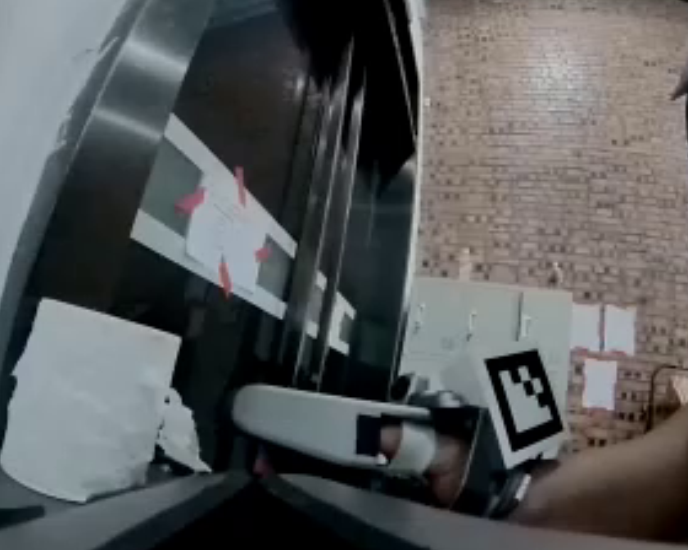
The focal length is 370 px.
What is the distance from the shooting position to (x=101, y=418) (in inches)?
5.57

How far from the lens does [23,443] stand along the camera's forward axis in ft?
0.401

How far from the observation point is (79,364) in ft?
0.454

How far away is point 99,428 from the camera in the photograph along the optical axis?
0.458 ft

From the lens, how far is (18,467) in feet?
0.393

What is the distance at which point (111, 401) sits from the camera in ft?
0.480

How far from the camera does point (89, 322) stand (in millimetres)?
143
